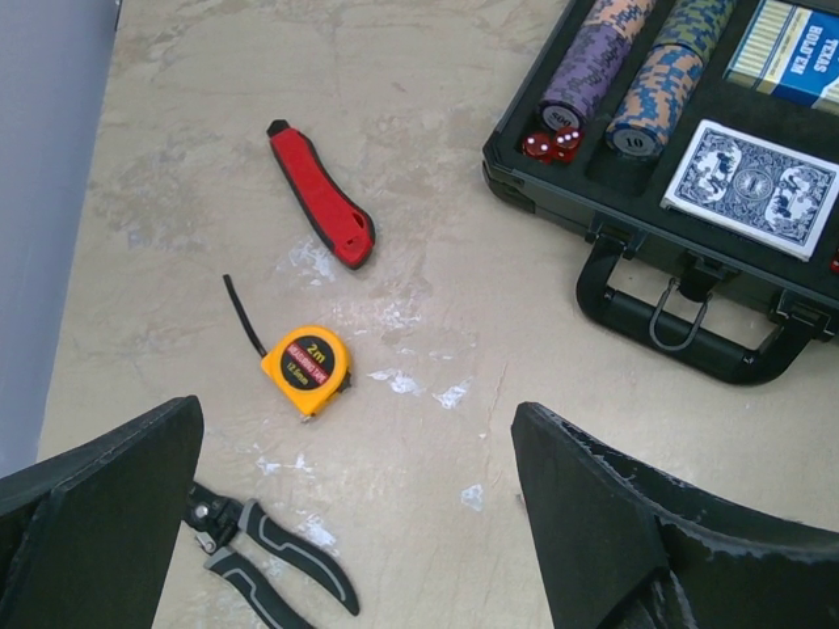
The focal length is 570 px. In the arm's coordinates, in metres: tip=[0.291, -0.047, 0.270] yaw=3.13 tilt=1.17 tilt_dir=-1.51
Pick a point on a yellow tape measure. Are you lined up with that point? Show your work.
Yellow tape measure: pixel (307, 370)
Spot straight below the gripper: (435, 471)
Error right in the image: about -0.088 m
Error up in the image: about 0.069 m
Image right, in the arm's axes = (cos(yaw), sin(yaw)) = (cos(3.13), sin(3.13)) = (-1.000, 0.012)
Image up, in the arm's axes = (-sin(yaw), cos(yaw)) = (-0.012, -1.000)
Move = error right * image right + error up * image up = -0.088 * (-1.000, 0.012) + 0.069 * (-0.012, -1.000) = (0.087, -0.070) m
Target = tip + move = (0.291, -0.047) + (0.087, -0.070) = (0.378, -0.117) m
Distance to move = sqrt(0.087^2 + (-0.070)^2) = 0.112 m
Lined up (within 0.02 m)? 0.112 >= 0.02, so no
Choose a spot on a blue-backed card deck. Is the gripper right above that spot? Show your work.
Blue-backed card deck: pixel (757, 186)
Spot straight below the gripper: (435, 471)
Error right in the image: about 0.211 m
Error up in the image: about 0.166 m
Image right, in the arm's axes = (cos(yaw), sin(yaw)) = (cos(3.13), sin(3.13)) = (-1.000, 0.012)
Image up, in the arm's axes = (-sin(yaw), cos(yaw)) = (-0.012, -1.000)
Move = error right * image right + error up * image up = 0.211 * (-1.000, 0.012) + 0.166 * (-0.012, -1.000) = (-0.213, -0.163) m
Target = tip + move = (0.291, -0.047) + (-0.213, -0.163) = (0.078, -0.210) m
Distance to move = sqrt((-0.213)^2 + (-0.163)^2) = 0.268 m
Lined up (within 0.02 m)? 0.268 >= 0.02, so no
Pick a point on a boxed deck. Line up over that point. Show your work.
Boxed deck: pixel (818, 55)
Spot straight below the gripper: (435, 471)
Error right in the image: about 0.264 m
Error up in the image: about 0.258 m
Image right, in the arm's axes = (cos(yaw), sin(yaw)) = (cos(3.13), sin(3.13)) = (-1.000, 0.012)
Image up, in the arm's axes = (-sin(yaw), cos(yaw)) = (-0.012, -1.000)
Move = error right * image right + error up * image up = 0.264 * (-1.000, 0.012) + 0.258 * (-0.012, -1.000) = (-0.267, -0.255) m
Target = tip + move = (0.291, -0.047) + (-0.267, -0.255) = (0.024, -0.302) m
Distance to move = sqrt((-0.267)^2 + (-0.255)^2) = 0.369 m
Lined up before the move (within 0.02 m)? 0.369 >= 0.02, so no
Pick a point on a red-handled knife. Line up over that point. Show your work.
Red-handled knife: pixel (323, 214)
Spot straight below the gripper: (435, 471)
Error right in the image: about -0.080 m
Error up in the image: about 0.190 m
Image right, in the arm's axes = (cos(yaw), sin(yaw)) = (cos(3.13), sin(3.13)) = (-1.000, 0.012)
Image up, in the arm's axes = (-sin(yaw), cos(yaw)) = (-0.012, -1.000)
Move = error right * image right + error up * image up = -0.080 * (-1.000, 0.012) + 0.190 * (-0.012, -1.000) = (0.078, -0.191) m
Target = tip + move = (0.291, -0.047) + (0.078, -0.191) = (0.369, -0.238) m
Distance to move = sqrt(0.078^2 + (-0.191)^2) = 0.206 m
Lined up before the move (within 0.02 m)? 0.206 >= 0.02, so no
